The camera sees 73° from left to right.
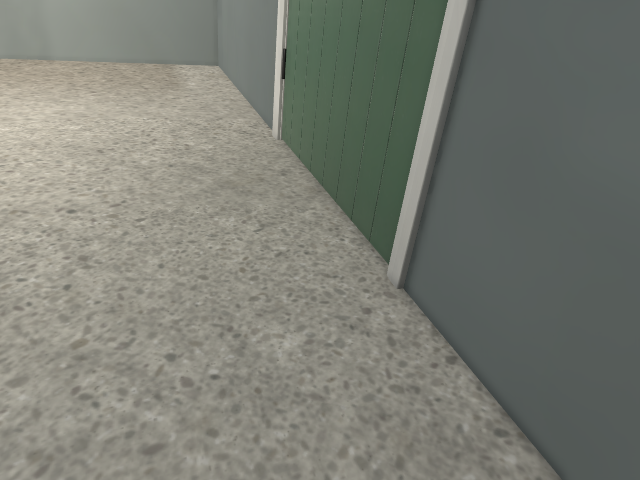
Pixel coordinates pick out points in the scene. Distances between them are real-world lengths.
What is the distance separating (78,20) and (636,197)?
8.137ft

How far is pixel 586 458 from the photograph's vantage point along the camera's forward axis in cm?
50.9

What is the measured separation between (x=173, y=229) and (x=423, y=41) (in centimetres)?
62.1

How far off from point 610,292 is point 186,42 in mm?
2415

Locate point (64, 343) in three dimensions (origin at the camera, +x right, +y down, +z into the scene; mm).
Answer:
(-381, 154, 649)

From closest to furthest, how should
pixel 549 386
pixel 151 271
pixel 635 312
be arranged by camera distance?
pixel 635 312 → pixel 549 386 → pixel 151 271

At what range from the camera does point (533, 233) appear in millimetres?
545

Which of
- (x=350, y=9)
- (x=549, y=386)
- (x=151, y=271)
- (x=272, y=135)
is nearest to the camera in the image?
(x=549, y=386)

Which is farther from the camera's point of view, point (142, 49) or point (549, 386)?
point (142, 49)

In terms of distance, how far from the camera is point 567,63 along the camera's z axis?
0.48m

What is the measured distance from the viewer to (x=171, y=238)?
91.8 cm

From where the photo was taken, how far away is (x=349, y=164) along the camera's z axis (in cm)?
102.0

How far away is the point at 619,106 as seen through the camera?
1.413 feet

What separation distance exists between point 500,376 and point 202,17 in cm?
234.2

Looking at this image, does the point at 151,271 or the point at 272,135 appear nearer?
the point at 151,271

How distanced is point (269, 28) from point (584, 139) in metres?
1.27

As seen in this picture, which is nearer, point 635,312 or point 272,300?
point 635,312

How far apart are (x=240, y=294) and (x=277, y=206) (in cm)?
35.5

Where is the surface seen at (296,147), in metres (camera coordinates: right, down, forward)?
(-0.073, -0.289, 1.360)

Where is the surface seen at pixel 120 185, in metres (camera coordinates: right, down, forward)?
(-0.504, -0.138, 1.099)

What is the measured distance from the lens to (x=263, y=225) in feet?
3.29

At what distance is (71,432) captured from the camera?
532 mm

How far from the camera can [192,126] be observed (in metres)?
1.54
